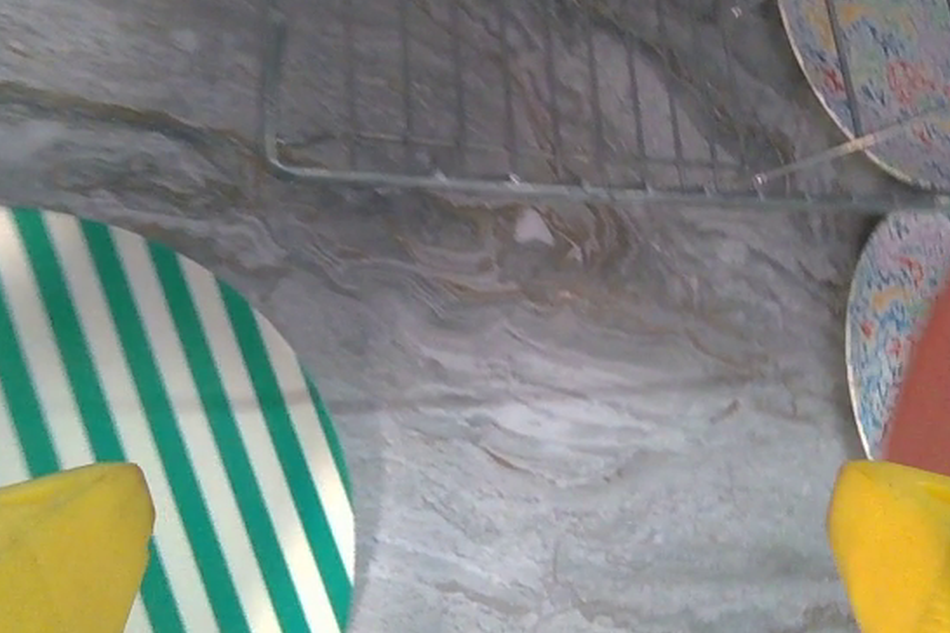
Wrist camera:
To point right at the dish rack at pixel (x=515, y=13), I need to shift 1.4 cm right and 2.6 cm up.
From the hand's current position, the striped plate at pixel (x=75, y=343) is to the left.
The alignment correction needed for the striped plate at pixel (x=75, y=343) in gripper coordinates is 14.9 cm left and 6.6 cm down.
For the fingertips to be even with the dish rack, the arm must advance 31.8 cm.
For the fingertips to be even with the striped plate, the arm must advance 13.5 cm.
